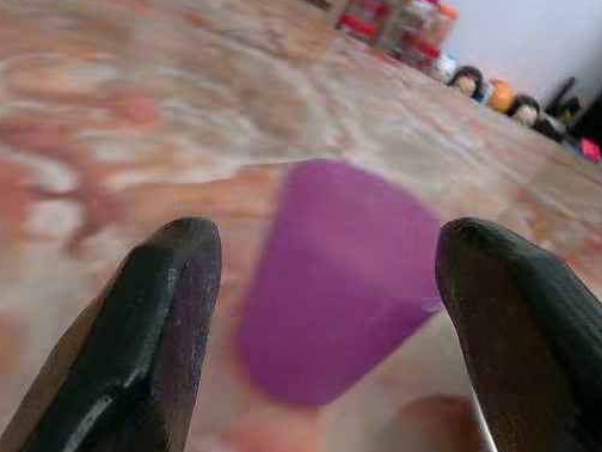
the depth at the point at (407, 123)?
Options: 43.6 in | 23.5 in
23.5 in
How far from the camera would you say the point at (210, 55) is?
Options: 19.6 in | 10.4 in | 5.5 in
19.6 in
Which one's nearer, the point at (564, 288) or the point at (19, 173)?
Options: the point at (19, 173) | the point at (564, 288)
the point at (564, 288)
Along the viewing direction, how far away is the point at (492, 197)?
Options: 20.2 in | 6.3 in | 36.3 in | 11.3 in
20.2 in
What distance separates the point at (192, 117) from the camera?
Options: 10.3 in | 14.6 in
14.6 in
If you stretched a string from the point at (192, 117) straight to the point at (564, 288), how long would it be?
Options: 6.9 in | 3.6 in | 13.3 in
13.3 in
What distance separates the point at (240, 451) from the camera?
Options: 7.1 in | 3.9 in
7.1 in
Can you estimate how far the point at (492, 197) is from the point at (240, 451)?
Options: 16.4 in | 6.2 in | 10.1 in | 3.8 in
16.4 in
